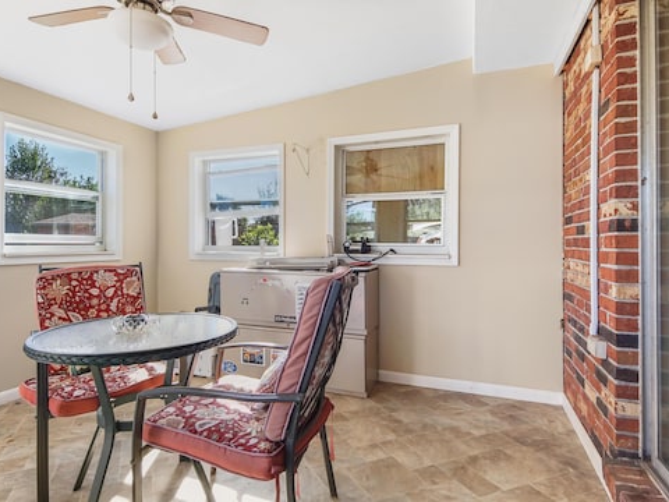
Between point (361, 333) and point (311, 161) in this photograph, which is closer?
point (361, 333)

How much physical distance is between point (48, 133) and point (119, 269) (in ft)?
4.75

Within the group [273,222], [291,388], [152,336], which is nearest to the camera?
[291,388]

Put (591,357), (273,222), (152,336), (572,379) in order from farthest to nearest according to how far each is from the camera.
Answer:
(273,222) > (572,379) > (591,357) > (152,336)

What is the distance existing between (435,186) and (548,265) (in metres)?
1.01

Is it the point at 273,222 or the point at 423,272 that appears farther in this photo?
the point at 273,222

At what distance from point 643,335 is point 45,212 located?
394 centimetres

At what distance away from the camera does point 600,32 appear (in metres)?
2.09

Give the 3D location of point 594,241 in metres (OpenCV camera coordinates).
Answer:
(1.25, -0.04, 2.12)

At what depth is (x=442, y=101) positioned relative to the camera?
3285 mm

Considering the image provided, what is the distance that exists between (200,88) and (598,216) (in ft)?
9.27

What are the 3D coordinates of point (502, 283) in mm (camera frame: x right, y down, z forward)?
(1219, 240, 3159)

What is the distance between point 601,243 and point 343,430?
5.63ft

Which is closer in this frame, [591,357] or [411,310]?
[591,357]

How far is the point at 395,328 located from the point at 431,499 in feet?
5.28

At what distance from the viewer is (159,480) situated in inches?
76.8

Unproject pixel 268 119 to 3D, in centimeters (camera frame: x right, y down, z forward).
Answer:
(-62, -121, 379)

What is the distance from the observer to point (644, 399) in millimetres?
1815

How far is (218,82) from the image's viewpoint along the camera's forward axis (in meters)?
3.17

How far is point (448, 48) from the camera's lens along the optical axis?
2993mm

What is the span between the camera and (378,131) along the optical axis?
136 inches

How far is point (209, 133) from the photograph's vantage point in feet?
13.2

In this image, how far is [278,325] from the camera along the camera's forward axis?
10.7 ft
